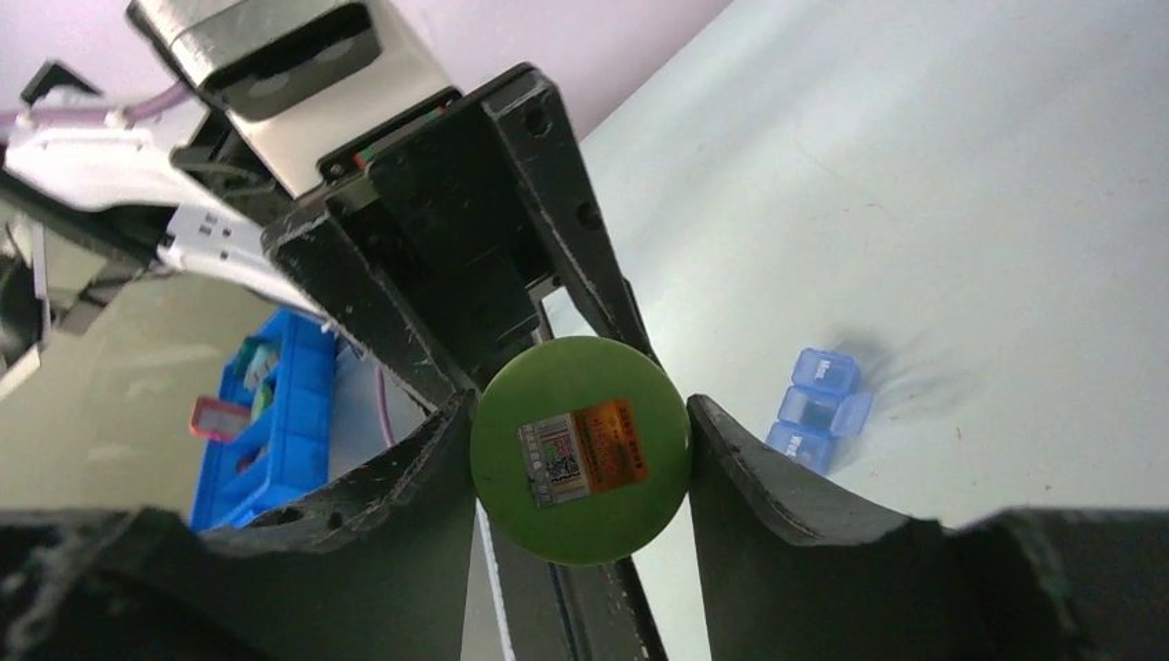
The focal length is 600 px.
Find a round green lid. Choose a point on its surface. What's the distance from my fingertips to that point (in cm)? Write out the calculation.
Where the fingertips would meet: at (587, 401), depth ≈ 14.9 cm
Round green lid: at (582, 423), depth ≈ 12.5 cm
Ahead = object depth − fingertip depth = 12.5 − 14.9 = -2.4 cm
Right of the fingertips ≈ -0.1 cm
Down from the fingertips ≈ 0.2 cm
Distance = √(ahead² + right² + down²) = √((-2.4)² + (-0.1)² + 0.2²) = 2.4 cm
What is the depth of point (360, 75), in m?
0.170
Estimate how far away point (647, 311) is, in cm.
56.6
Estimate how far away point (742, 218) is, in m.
0.542
